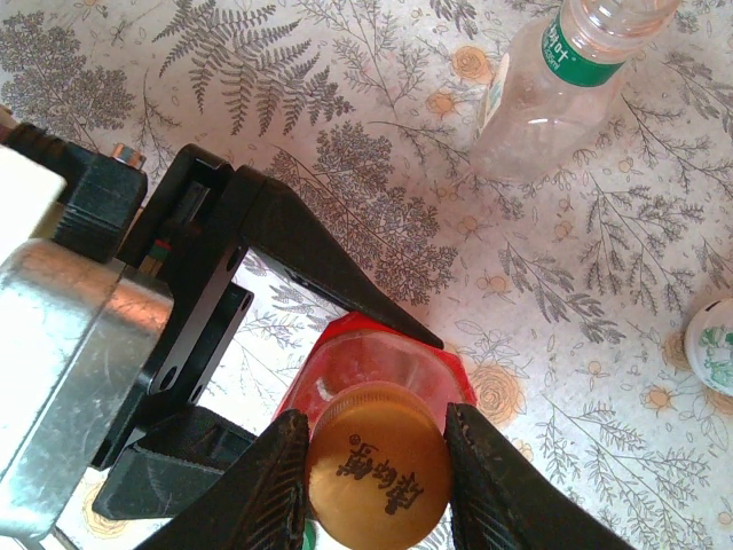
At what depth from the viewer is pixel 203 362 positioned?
0.549 ft

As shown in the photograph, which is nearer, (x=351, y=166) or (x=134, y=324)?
(x=134, y=324)

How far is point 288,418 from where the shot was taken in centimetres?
8.4

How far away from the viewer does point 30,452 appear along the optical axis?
0.208 ft

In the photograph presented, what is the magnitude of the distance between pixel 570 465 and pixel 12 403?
1.066 feet

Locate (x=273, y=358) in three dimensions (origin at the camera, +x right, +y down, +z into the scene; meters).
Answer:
(-0.065, 0.054, 0.307)

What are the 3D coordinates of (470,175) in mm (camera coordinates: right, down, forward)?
(74, -75, 323)

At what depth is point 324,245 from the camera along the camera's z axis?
5.25 inches

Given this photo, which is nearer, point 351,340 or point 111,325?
point 111,325

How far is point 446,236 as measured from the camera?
31.8cm

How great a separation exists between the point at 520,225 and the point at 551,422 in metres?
0.14

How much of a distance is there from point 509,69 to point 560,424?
230mm

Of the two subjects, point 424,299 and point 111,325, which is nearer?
point 111,325

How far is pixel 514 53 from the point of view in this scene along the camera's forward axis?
0.763 feet

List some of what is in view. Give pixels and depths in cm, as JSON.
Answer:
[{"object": "orange ribbed screw cap", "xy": [376, 464], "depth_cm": 8.6}]

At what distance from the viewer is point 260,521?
6.0 cm

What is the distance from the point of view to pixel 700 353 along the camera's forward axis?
0.29 m

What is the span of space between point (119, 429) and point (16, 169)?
94 mm
